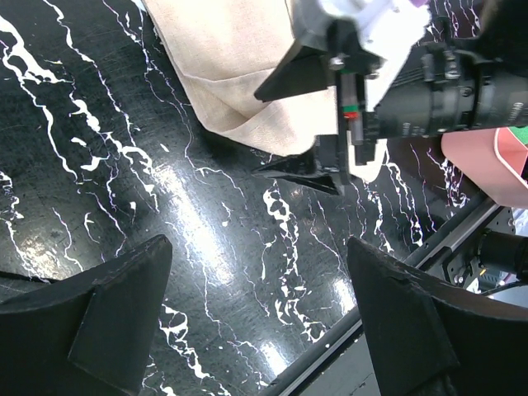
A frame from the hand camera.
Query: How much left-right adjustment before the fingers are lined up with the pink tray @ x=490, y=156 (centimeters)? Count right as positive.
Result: +29.6
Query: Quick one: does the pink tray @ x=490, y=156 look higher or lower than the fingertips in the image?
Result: higher
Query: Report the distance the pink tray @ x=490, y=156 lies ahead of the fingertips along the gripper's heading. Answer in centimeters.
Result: 23.5
